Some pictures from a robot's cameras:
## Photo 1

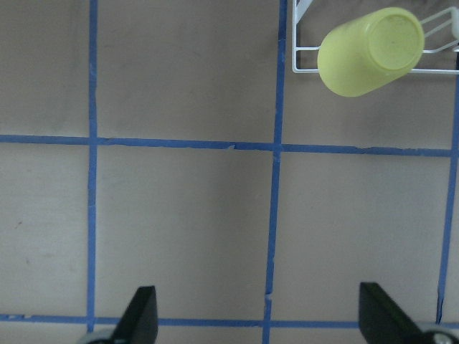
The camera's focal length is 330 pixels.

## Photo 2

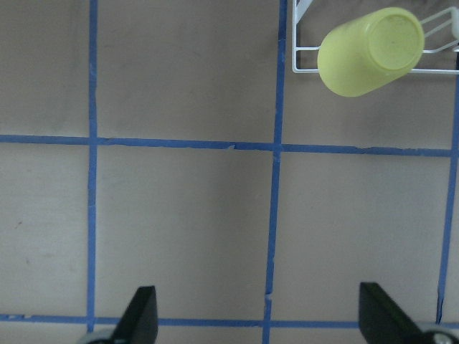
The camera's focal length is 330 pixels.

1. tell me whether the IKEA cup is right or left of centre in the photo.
right
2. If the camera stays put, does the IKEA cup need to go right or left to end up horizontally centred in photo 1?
left
